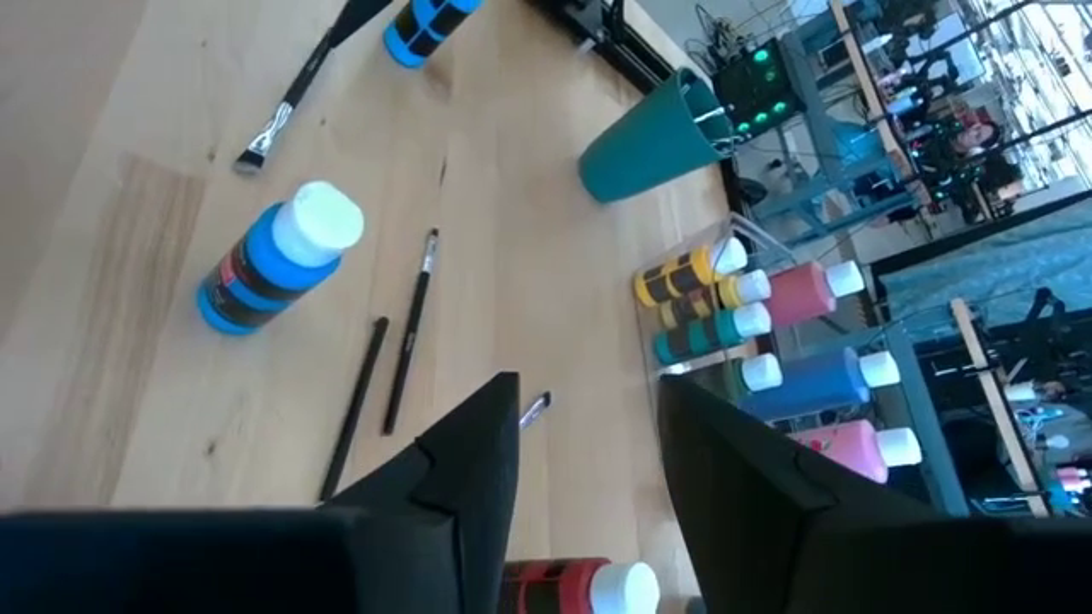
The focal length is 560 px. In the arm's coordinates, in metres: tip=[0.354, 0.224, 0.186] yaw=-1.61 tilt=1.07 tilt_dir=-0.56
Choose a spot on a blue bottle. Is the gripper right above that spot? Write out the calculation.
Blue bottle: pixel (282, 258)
Where the gripper would land: (252, 510)
Gap right in the picture: about -0.033 m, ignoring height (the point only appears right of the landing spot because of the viewpoint)
Gap up in the picture: about 0.079 m
Picture right, in the arm's axes = (cos(yaw), sin(yaw)) = (cos(-1.61), sin(-1.61)) = (-0.039, -0.999)
Picture up, in the arm's axes = (-sin(yaw), cos(yaw)) = (0.999, -0.039)
Move = gap right * picture right + gap up * picture up = -0.033 * (-0.039, -0.999) + 0.079 * (0.999, -0.039) = (0.080, 0.030) m
Target = tip + move = (0.354, 0.224) + (0.080, 0.030) = (0.434, 0.254) m
Length of the move = sqrt(0.080^2 + 0.030^2) = 0.085 m
Lined up (within 0.02 m)? 0.085 >= 0.02, so no
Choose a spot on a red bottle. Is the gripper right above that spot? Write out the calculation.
Red bottle: pixel (809, 287)
Where the gripper would land: (252, 510)
Gap right in the picture: about 0.377 m
Gap up in the picture: about 0.212 m
Picture right, in the arm's axes = (cos(yaw), sin(yaw)) = (cos(-1.61), sin(-1.61)) = (-0.039, -0.999)
Picture up, in the arm's axes = (-sin(yaw), cos(yaw)) = (0.999, -0.039)
Move = gap right * picture right + gap up * picture up = 0.377 * (-0.039, -0.999) + 0.212 * (0.999, -0.039) = (0.197, -0.385) m
Target = tip + move = (0.354, 0.224) + (0.197, -0.385) = (0.551, -0.161) m
Length of the move = sqrt(0.197^2 + (-0.385)^2) = 0.432 m
Lined up (within 0.02 m)? 0.432 >= 0.02, so no
